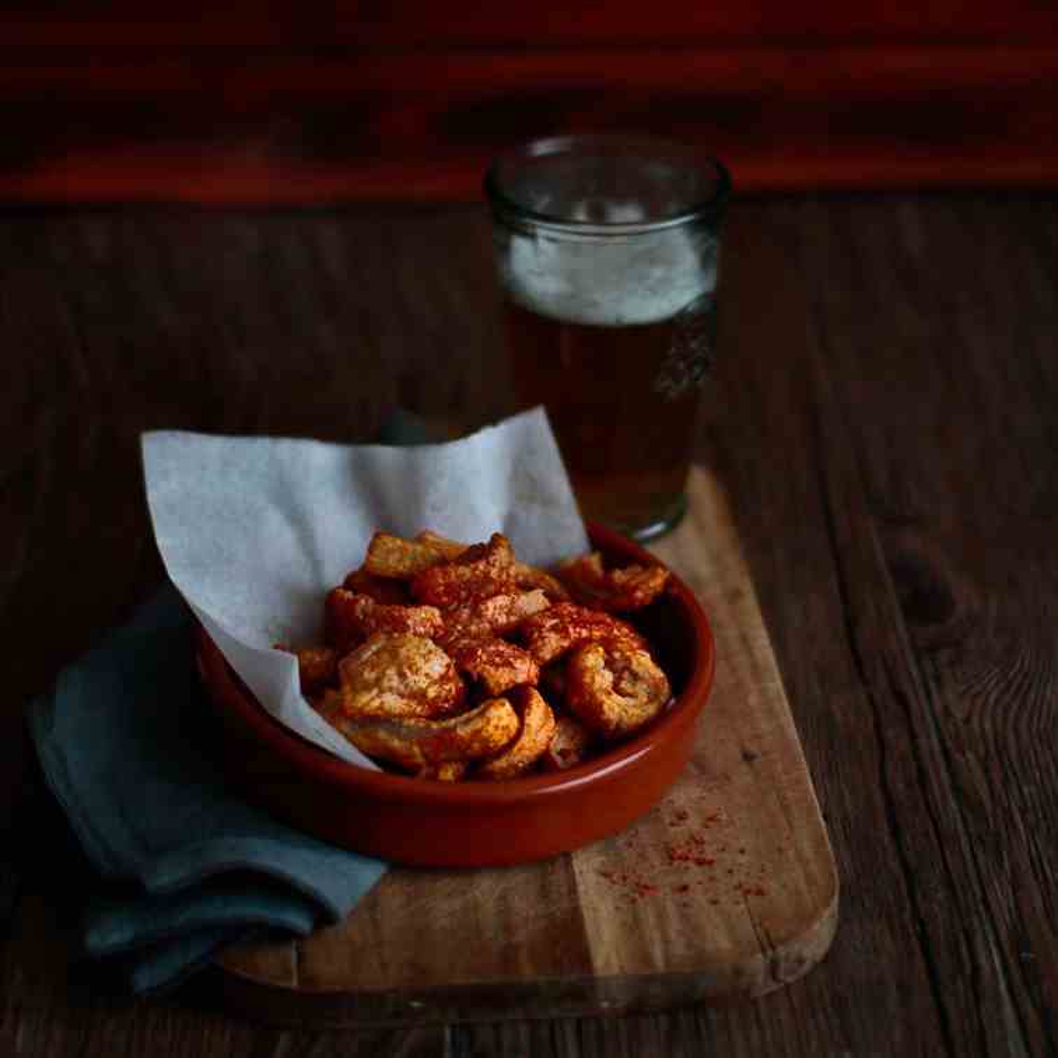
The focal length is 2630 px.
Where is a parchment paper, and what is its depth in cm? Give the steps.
Position in the image: (328, 522)
Edges: (168, 568), (563, 472)
Span in pixels = sqrt((563 - 168)^2 + (568 - 472)^2) = 406 px
Actual span ≈ 12.7 cm
Depth = focal length * actual span / span in pixels = 2630 * 12.7 / 406 = 82.3 cm
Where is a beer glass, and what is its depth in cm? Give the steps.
Position in the image: (610, 309)
Edges: (594, 136), (636, 536)
Span in pixels = sqrt((636 - 594)^2 + (536 - 136)^2) = 402 px
Actual span ≈ 13.9 cm
Depth = focal length * actual span / span in pixels = 2630 * 13.9 / 402 = 90.9 cm
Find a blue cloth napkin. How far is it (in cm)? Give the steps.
Position in the image: (179, 803)
Edges: (158, 598), (196, 967)
Span in pixels = sqrt((196 - 158)^2 + (967 - 598)^2) = 371 px
Actual span ≈ 10.5 cm
Depth = focal length * actual span / span in pixels = 2630 * 10.5 / 371 = 74.4 cm
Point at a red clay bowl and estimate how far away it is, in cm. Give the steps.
Position in the image: (475, 803)
Edges: (252, 799), (693, 728)
Span in pixels = sqrt((693 - 252)^2 + (799 - 728)^2) = 447 px
Actual span ≈ 12.4 cm
Depth = focal length * actual span / span in pixels = 2630 * 12.4 / 447 = 73.0 cm
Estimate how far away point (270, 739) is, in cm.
72.5
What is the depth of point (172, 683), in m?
0.81
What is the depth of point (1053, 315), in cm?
115.5
